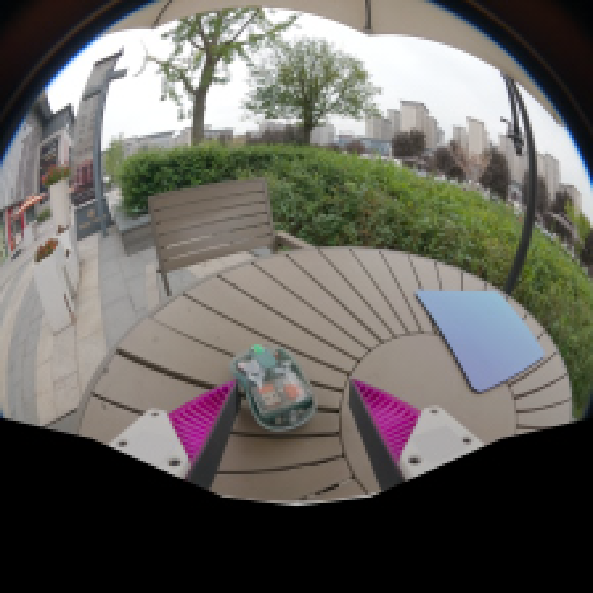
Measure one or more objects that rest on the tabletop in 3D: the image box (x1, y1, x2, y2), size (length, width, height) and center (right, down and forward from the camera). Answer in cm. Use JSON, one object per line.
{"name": "green transparent container", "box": [230, 347, 318, 432], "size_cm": [6.9, 5.7, 3.0], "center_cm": [-1.7, 8.6, 19.0]}

